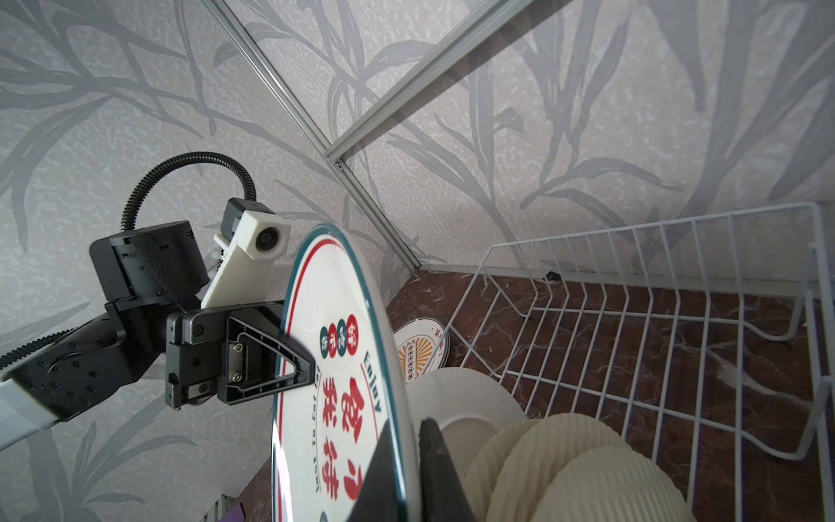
In a straight line, how far is the white plate located at <332, 416> from the fingertips? Close to 8.0 cm.
